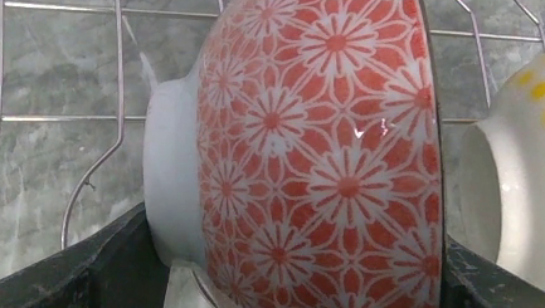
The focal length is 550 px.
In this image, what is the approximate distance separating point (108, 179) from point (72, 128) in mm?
26

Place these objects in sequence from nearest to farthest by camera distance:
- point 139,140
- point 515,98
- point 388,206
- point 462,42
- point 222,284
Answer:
point 388,206 < point 222,284 < point 515,98 < point 139,140 < point 462,42

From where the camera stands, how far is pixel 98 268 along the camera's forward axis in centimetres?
9.5

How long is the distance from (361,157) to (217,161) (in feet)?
0.09

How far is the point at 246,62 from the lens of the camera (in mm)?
101

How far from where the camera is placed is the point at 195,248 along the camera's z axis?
0.11m

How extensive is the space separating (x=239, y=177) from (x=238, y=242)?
0.01 meters

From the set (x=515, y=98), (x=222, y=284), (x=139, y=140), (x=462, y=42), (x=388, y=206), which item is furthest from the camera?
(x=462, y=42)

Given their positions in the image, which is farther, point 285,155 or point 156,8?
point 156,8

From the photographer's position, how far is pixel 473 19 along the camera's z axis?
0.983 feet

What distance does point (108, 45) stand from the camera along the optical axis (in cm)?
24.4

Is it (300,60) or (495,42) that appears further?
(495,42)

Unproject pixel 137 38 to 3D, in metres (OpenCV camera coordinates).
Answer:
(-0.060, -0.052, 0.248)

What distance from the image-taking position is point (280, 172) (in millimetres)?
92

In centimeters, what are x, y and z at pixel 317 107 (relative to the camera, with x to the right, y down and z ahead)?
(0.8, -0.8, 9.1)

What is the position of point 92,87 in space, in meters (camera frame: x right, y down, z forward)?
(-0.077, -0.029, 0.238)

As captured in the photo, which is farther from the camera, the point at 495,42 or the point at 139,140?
the point at 495,42

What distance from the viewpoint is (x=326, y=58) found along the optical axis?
9.3cm

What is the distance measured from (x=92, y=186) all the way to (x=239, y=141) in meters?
0.15

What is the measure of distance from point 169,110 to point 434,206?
0.06 metres

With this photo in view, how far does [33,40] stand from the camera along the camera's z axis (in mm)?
236

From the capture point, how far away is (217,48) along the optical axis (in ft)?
0.36
